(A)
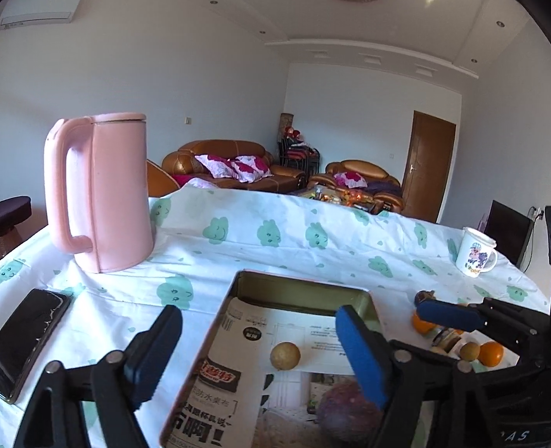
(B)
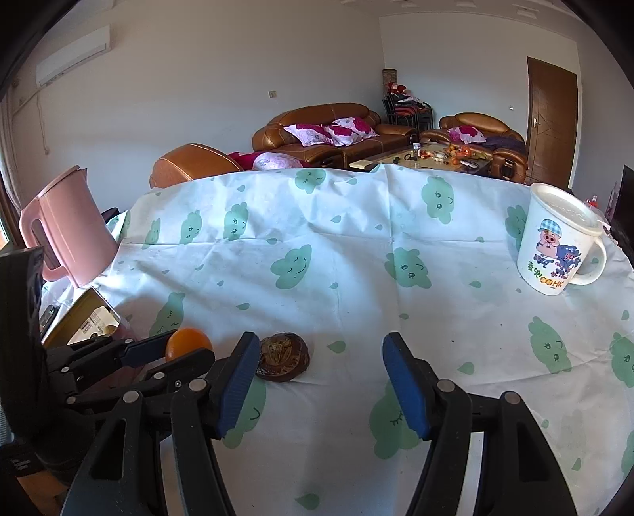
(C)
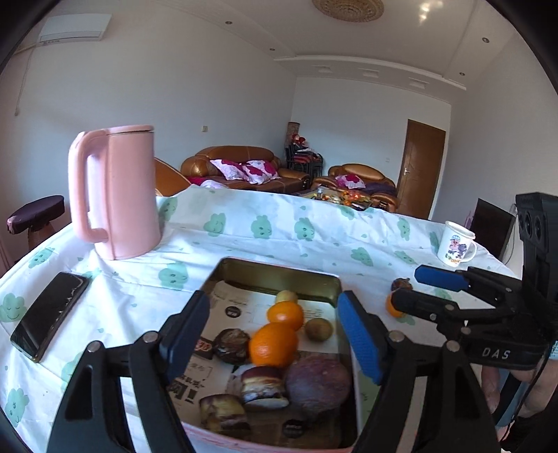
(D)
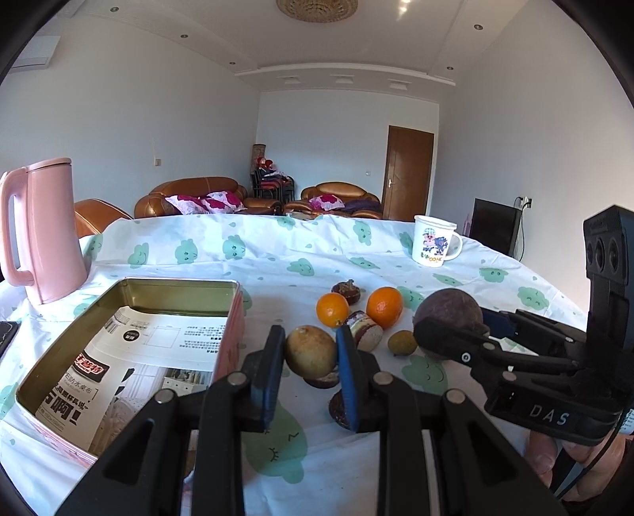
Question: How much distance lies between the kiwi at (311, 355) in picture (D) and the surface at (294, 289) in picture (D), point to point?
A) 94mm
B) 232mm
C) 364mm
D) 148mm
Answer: B

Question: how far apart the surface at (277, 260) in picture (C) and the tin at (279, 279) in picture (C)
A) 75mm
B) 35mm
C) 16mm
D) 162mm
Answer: A

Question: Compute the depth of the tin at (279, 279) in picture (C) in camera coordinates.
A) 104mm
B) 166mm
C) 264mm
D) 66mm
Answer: C

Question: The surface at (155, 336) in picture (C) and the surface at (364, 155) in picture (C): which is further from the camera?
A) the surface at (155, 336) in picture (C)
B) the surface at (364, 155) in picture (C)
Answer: B

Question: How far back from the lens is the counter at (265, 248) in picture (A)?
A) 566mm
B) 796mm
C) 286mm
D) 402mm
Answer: D

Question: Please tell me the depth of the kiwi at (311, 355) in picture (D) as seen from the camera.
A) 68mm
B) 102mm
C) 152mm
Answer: B

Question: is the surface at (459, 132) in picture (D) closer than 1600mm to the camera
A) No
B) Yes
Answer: A

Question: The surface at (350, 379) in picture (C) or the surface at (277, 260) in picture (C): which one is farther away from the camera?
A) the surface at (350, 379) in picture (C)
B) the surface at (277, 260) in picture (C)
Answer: B

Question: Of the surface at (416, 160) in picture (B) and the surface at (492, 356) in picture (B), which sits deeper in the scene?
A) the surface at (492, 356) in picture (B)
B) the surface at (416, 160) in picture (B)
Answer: B

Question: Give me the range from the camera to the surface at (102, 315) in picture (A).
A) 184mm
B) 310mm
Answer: A

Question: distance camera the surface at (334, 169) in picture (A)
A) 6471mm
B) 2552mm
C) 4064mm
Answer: C

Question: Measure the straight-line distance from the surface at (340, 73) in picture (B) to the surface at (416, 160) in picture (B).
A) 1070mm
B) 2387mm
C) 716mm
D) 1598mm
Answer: B

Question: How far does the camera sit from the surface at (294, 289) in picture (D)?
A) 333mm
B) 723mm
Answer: A

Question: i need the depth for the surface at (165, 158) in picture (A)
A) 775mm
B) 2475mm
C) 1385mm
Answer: B

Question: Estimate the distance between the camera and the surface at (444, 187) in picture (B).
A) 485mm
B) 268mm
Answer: B

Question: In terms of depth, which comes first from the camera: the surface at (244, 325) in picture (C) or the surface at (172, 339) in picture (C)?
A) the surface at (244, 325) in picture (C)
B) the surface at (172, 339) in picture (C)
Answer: B

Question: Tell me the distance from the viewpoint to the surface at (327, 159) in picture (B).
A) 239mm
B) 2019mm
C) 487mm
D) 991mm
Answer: B

